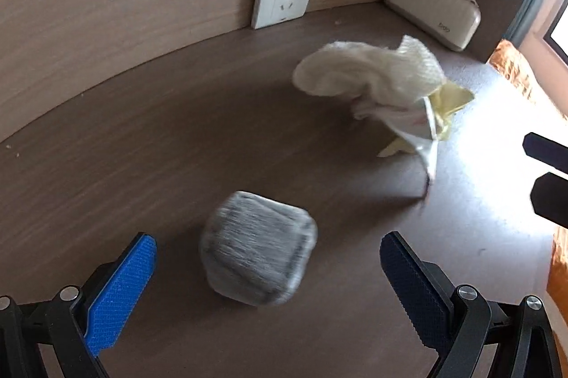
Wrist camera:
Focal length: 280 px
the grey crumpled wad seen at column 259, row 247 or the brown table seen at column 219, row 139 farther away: brown table
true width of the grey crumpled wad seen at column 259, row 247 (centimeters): 4.8
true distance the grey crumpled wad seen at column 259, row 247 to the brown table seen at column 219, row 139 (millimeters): 95
